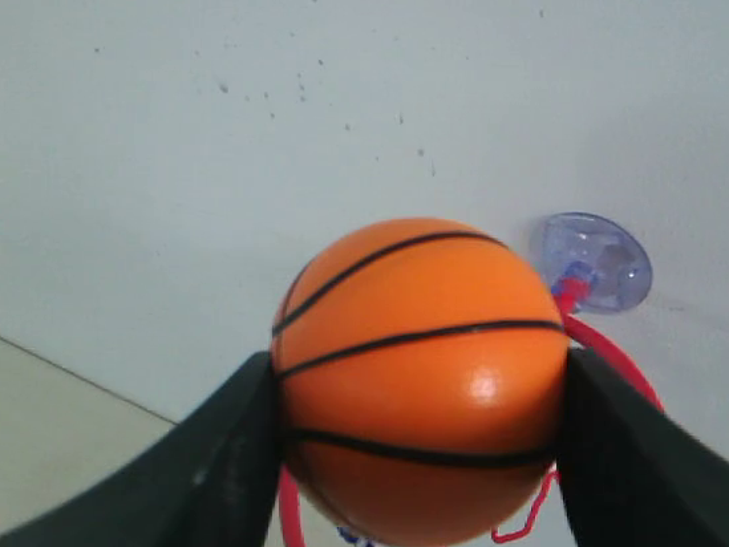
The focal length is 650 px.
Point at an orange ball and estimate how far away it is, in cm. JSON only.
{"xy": [418, 347], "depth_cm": 10.0}
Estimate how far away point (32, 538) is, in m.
0.068
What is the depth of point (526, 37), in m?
0.190
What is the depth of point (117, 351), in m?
0.480
